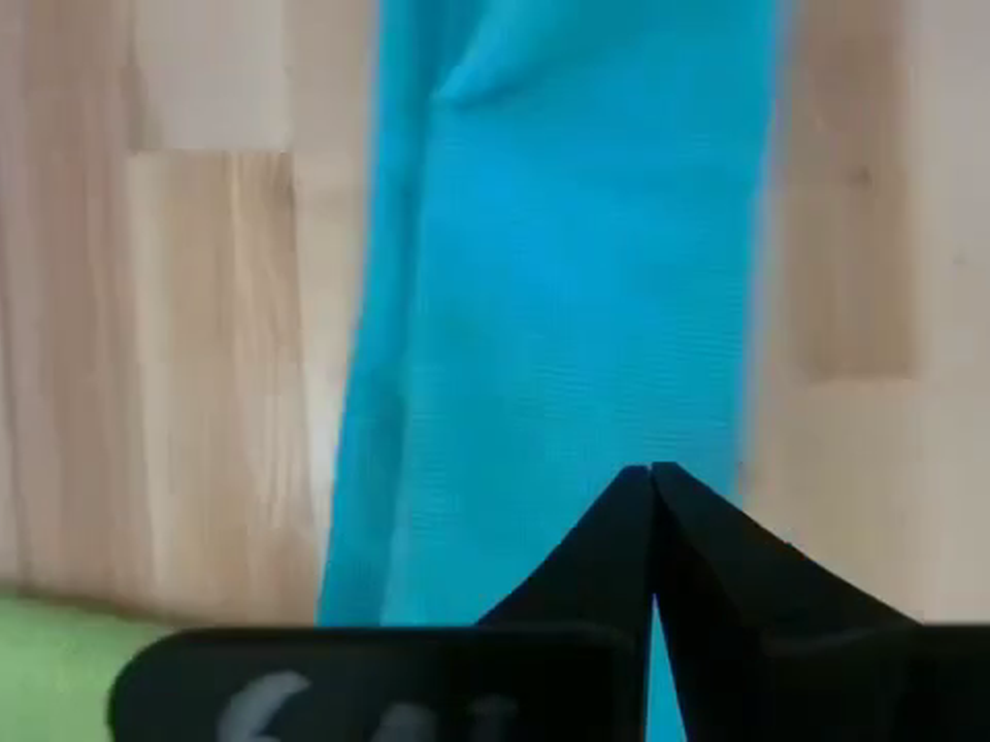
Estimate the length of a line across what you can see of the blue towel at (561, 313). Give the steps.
Physical size ≈ 10.3 cm
Edges: (365, 293), (744, 332)
Size in the image = sqrt((744 - 365)^2 + (332 - 293)^2) = 381 px
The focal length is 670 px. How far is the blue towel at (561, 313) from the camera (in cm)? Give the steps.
Distance = focal length * physical size / size in the image = 670 * 10.3 / 381 = 18.1 cm
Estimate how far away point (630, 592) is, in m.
0.064
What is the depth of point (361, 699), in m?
0.035
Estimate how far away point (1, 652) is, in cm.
16.5
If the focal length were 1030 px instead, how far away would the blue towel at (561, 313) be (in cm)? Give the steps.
Distance = focal length * physical size / size in the image = 1030 * 10.3 / 381 = 27.8 cm
